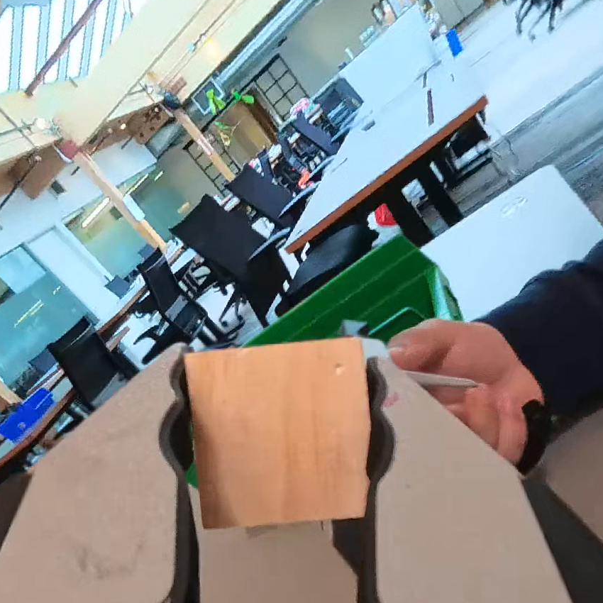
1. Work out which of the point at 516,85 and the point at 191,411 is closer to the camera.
The point at 191,411
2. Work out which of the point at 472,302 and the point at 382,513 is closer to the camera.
The point at 382,513
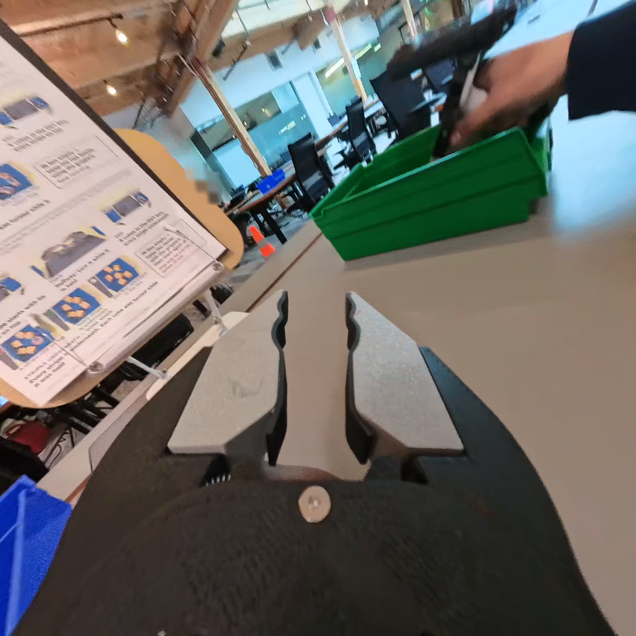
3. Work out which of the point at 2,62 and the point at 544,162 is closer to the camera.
The point at 544,162
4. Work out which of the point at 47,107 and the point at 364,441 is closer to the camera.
The point at 364,441
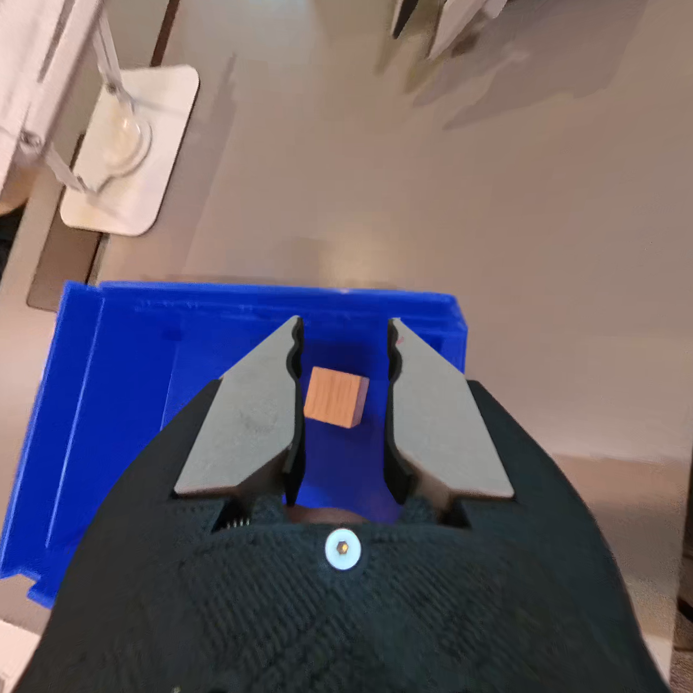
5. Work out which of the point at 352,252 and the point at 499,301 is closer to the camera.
The point at 499,301
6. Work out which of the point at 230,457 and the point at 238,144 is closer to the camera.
The point at 230,457
